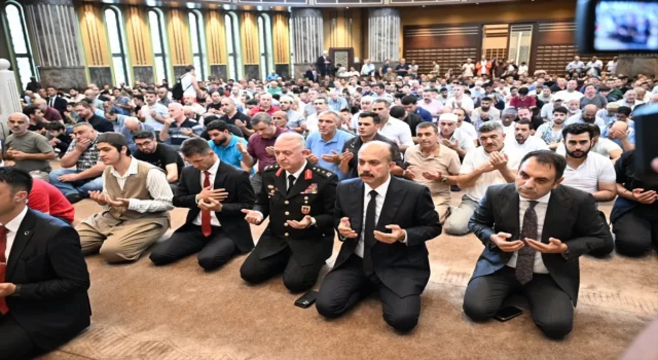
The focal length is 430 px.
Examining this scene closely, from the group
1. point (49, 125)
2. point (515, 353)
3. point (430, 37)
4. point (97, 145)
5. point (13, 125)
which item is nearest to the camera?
point (515, 353)

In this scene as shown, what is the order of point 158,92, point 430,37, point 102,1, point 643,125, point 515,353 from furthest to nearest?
point 430,37, point 102,1, point 158,92, point 515,353, point 643,125

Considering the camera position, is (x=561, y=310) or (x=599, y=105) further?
(x=599, y=105)

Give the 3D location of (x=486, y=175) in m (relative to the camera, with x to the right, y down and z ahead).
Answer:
(1.62, -0.04, 4.40)

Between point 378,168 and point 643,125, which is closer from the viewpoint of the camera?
point 643,125

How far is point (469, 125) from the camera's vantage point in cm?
639

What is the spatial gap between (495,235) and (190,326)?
2.07 meters

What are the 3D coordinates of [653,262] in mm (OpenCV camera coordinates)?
(2769, 699, 3658)

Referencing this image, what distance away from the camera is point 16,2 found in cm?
1332

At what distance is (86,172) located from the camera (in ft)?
17.0

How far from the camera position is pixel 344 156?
4406mm

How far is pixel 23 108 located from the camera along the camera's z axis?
8.09 meters

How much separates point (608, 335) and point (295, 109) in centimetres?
671

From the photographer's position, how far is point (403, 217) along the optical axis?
114 inches

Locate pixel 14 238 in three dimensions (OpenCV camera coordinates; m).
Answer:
(-1.81, 0.34, 2.47)

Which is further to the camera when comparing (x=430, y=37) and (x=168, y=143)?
(x=430, y=37)

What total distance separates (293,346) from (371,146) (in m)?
1.35

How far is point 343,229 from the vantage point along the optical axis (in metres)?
2.84

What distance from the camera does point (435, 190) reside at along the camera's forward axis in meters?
4.89

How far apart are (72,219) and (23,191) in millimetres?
1248

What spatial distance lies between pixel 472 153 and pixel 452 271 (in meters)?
1.36

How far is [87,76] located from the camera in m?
15.4

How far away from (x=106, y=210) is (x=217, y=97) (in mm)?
5028
